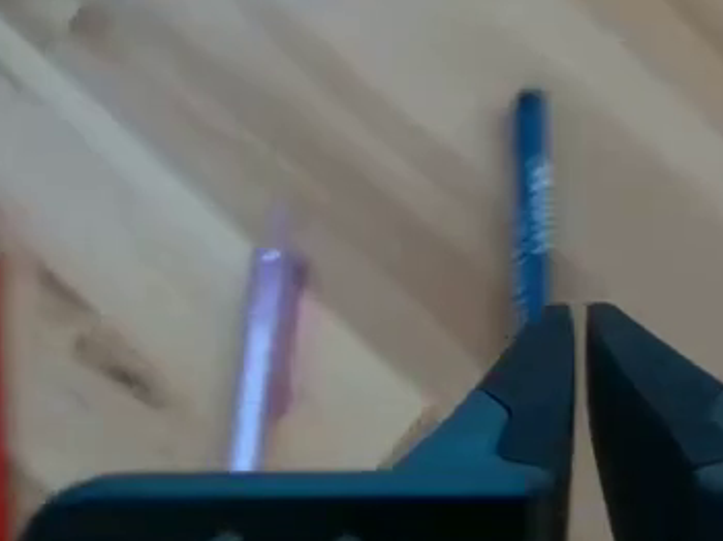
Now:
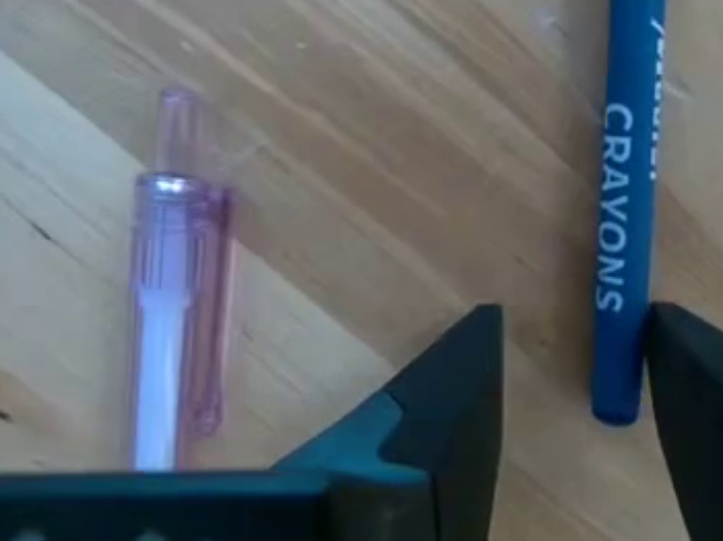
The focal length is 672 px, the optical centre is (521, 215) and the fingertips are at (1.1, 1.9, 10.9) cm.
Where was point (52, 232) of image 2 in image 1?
[200, 283]
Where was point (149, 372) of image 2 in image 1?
[251, 373]
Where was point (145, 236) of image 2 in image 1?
[256, 284]
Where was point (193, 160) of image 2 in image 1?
[285, 239]
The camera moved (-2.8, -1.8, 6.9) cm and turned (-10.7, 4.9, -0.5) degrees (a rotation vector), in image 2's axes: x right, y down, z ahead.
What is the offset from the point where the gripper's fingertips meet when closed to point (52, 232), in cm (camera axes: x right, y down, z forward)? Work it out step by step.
Match in image 1: (200, 283)
Lens distortion: small
With the camera's turn undone = (200, 283) rotated by (10.7, -4.9, 0.5) degrees = (126, 154)
Disparity in y = 154 − 232 = -78 px
Pixels from centre = 154 − 215 = -61 px
Depth = (focal length × move down − pixels from centre × move ahead) ÷ disparity = (672 × (-1.8) − (-61) × 6.9) ÷ (-78) = (-1209.6 − (-420.9)) ÷ (-78) = -788.7 ÷ (-78) = 10.1 cm
Right of the camera ≈ -7.2 cm
Down from the camera ≈ 0.2 cm
Offset = (right, down, depth) − fingertips = (-7.2, 0.2, 10.1) − (1.1, 1.9, 10.9) = (-8.3, -1.7, -0.8) cm
If I closed now, would that point be between the fingertips? no
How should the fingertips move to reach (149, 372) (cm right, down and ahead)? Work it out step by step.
Match in image 1: (251, 373)
Lens distortion: small
With the camera's turn undone = (251, 373) rotated by (10.7, -4.9, 0.5) degrees = (189, 246)
Disparity in y = 246 − 372 = -126 px
Pixels from centre = 246 − 215 = 31 px
Depth = (focal length × move down − pixels from centre × move ahead) ÷ disparity = (672 × (-1.8) − 31 × 6.9) ÷ (-126) = (-1209.6 − 213.9) ÷ (-126) = -1423.5 ÷ (-126) = 11.3 cm
Right of the camera = (x − centre x) × depth ÷ focal length = (149 − 521) × 11.3 ÷ 672 = -6.3 cm
Down from the camera = (y − centre y) × depth ÷ focal length = (372 − 215) × 11.3 ÷ 672 = 2.6 cm
Offset = (right, down, depth) − fingertips = (-6.3, 2.6, 11.3) − (1.1, 1.9, 10.9) = (-7.4, 0.7, 0.4) cm
If I closed now, would that point be between the fingertips? no
